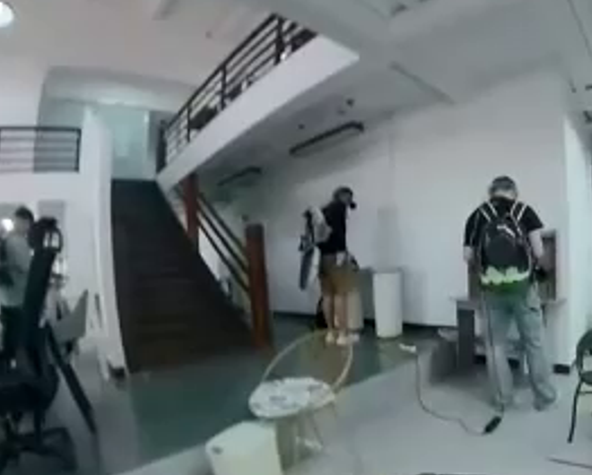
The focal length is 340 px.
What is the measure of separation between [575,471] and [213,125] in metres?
5.158

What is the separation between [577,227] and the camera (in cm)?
242.3

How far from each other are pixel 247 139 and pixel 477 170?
2699mm

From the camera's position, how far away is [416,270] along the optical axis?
3.537 metres

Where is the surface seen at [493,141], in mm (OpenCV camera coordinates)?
(1767, -990, 2842)

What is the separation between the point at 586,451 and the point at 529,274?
114.8cm

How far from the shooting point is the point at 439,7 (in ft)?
6.564

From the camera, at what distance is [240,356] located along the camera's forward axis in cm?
320.9

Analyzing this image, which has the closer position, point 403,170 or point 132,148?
point 403,170

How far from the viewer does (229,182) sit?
238.02 inches

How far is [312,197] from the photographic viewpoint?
16.237ft

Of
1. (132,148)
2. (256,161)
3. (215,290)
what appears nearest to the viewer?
(215,290)

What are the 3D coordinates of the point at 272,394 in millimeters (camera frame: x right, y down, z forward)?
(-154, 766, 1645)

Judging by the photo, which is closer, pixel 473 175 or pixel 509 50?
pixel 509 50

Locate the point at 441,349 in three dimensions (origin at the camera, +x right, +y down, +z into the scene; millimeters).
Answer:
(1261, 997, 2735)

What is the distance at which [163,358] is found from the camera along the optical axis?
10.723 feet

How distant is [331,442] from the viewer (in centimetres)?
191.3

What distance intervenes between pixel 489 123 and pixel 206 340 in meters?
3.565

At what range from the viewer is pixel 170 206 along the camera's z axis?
242.70 inches

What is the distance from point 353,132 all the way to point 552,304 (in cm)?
273.2

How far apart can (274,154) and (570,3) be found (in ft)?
13.758

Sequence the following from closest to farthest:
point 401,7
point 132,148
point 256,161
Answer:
point 401,7, point 256,161, point 132,148

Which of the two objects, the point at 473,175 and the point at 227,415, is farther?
the point at 473,175
